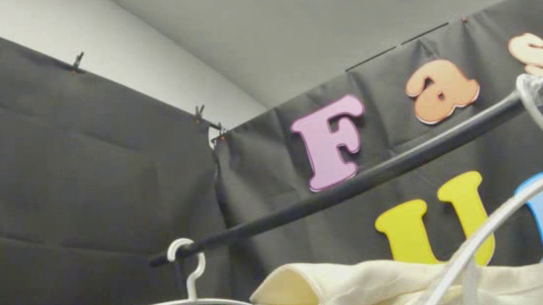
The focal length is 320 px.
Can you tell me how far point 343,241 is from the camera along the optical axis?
91.3 centimetres

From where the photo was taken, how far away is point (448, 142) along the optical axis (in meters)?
0.244

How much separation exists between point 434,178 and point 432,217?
0.133 meters

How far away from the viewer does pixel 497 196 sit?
2.325 feet

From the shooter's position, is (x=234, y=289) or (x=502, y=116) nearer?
(x=502, y=116)

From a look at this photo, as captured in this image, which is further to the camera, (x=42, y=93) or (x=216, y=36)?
(x=216, y=36)

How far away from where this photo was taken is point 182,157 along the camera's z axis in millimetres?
1226

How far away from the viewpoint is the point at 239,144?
138.1cm

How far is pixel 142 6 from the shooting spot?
1.779 meters

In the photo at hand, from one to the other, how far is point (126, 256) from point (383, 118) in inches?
38.01

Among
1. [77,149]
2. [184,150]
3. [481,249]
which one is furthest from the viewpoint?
[184,150]

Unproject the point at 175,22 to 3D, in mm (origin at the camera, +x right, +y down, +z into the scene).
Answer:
(-657, -1041, 1985)

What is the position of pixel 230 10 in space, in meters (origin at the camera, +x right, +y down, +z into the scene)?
(-0.260, -1.118, 1.989)

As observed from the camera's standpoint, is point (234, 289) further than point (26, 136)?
Yes

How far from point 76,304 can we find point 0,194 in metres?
0.343

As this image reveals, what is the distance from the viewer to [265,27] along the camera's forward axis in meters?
2.174

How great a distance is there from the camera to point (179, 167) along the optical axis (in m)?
1.180

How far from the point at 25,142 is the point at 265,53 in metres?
2.051

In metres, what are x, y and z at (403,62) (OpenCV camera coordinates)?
(0.521, -0.390, 1.116)

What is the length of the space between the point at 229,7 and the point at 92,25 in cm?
97.9

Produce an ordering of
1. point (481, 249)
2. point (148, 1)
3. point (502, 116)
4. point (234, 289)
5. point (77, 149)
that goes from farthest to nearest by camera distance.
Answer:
point (148, 1) > point (234, 289) > point (77, 149) > point (481, 249) > point (502, 116)

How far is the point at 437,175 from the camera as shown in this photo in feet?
2.810

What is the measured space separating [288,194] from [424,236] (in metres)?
0.511
